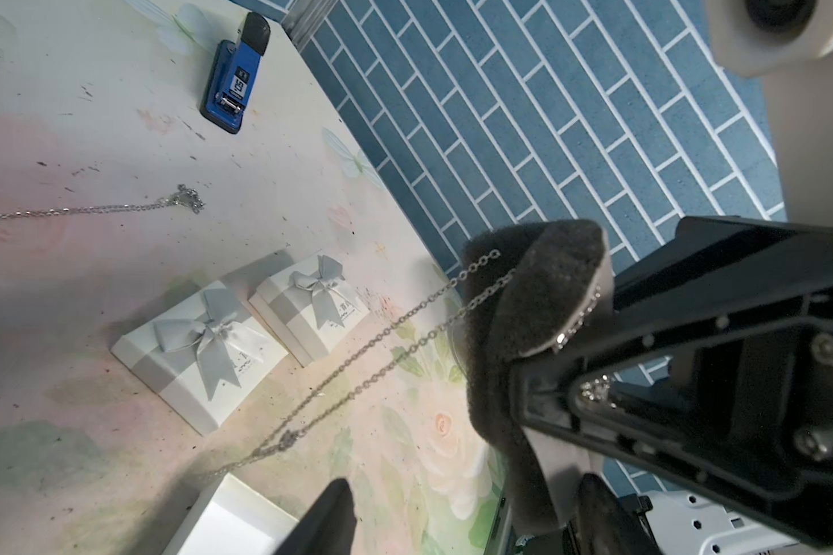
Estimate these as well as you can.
To be in the horizontal centre of the wrist-camera image, the grey bow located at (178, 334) would need to be nudged to the right.
The vertical direction in the picture that takes the blue stapler to the grey bow is down.
Camera depth of the grey bow relative to the blue stapler: closer.
To reach the horizontal middle of the picture, the blue stapler must slide right.
